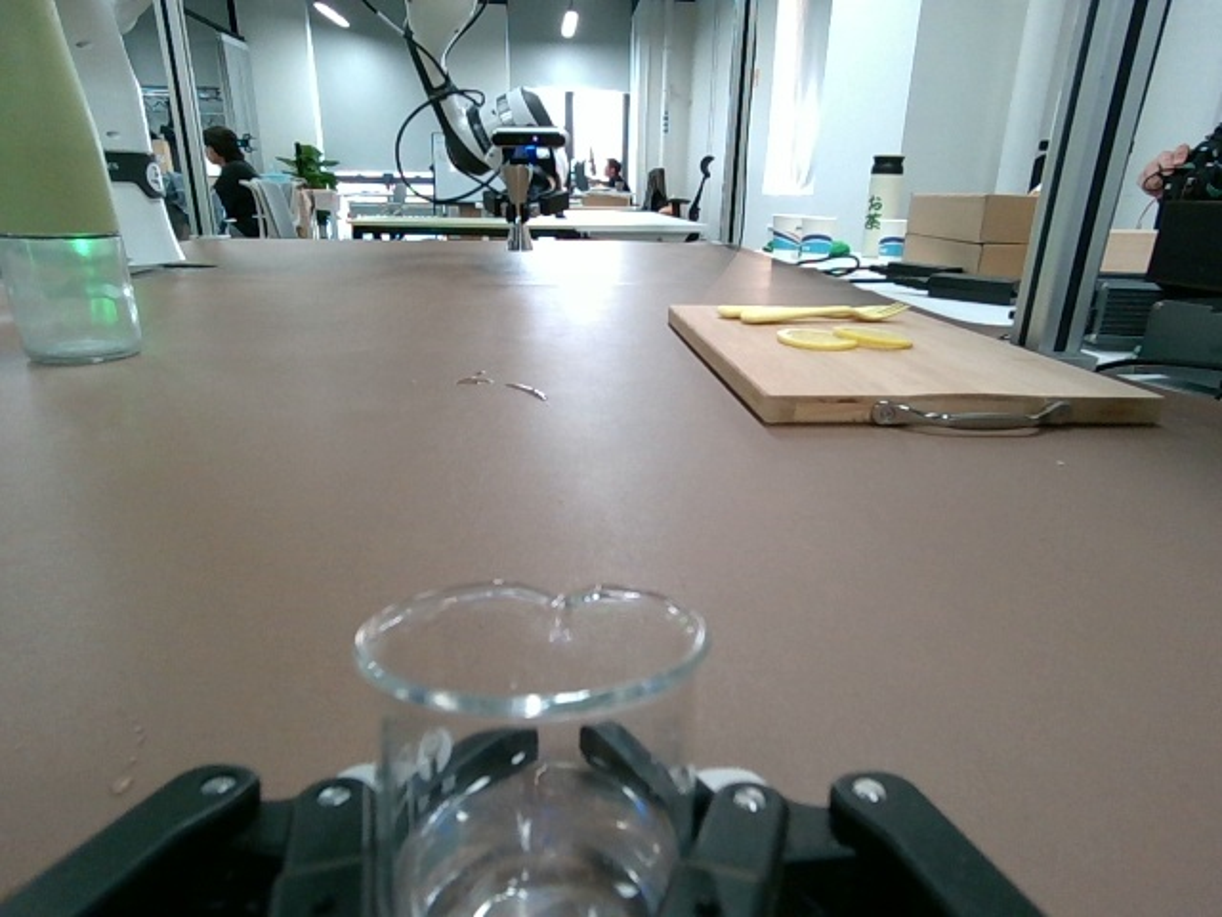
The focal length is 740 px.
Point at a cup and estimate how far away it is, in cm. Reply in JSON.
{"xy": [537, 774], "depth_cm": 12.8}
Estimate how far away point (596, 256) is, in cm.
136.3
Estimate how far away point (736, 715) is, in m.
0.180
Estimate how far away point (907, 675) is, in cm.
19.7
